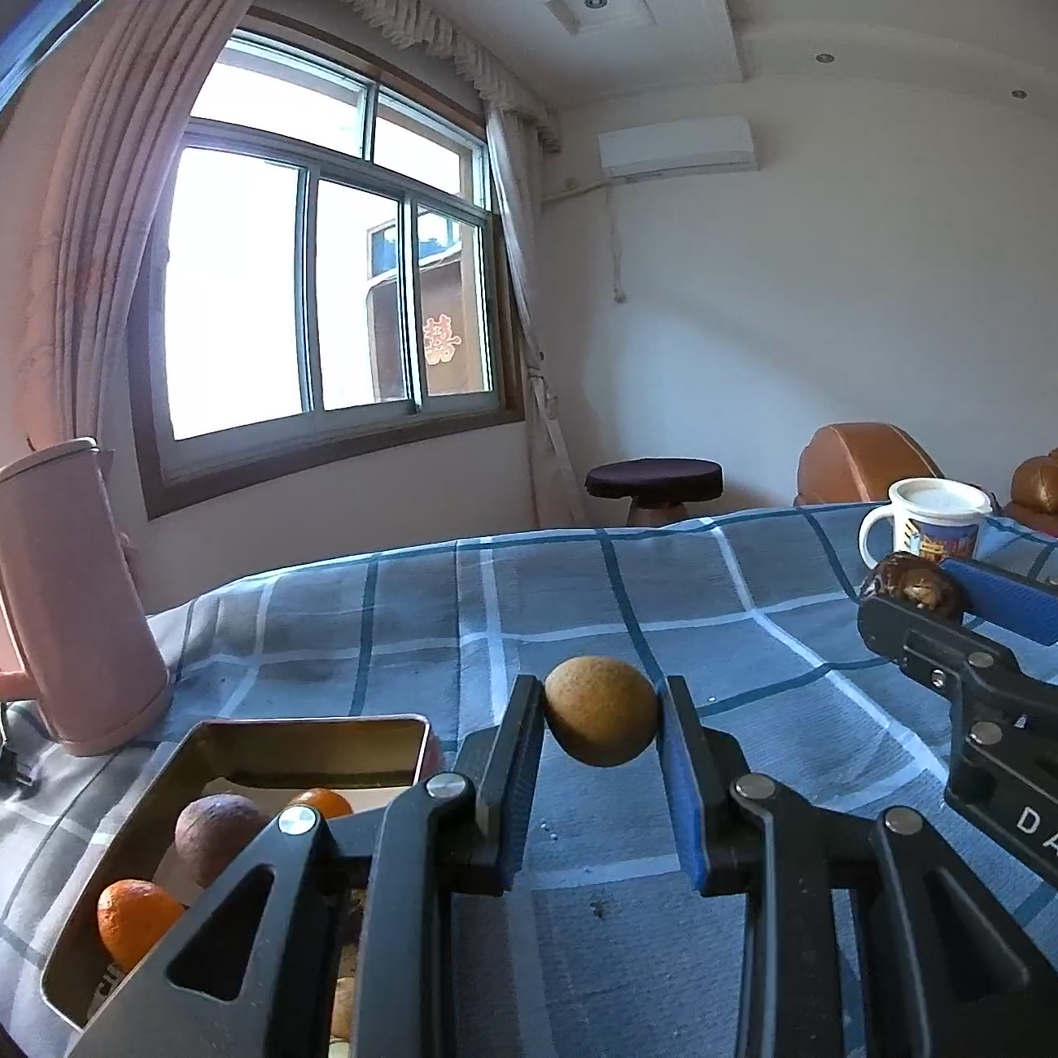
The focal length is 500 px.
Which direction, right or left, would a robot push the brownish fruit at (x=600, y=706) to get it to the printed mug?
right
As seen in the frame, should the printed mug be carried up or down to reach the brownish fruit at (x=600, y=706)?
down
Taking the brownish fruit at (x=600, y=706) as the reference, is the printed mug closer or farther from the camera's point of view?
farther
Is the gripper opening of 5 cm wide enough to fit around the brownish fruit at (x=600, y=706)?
yes
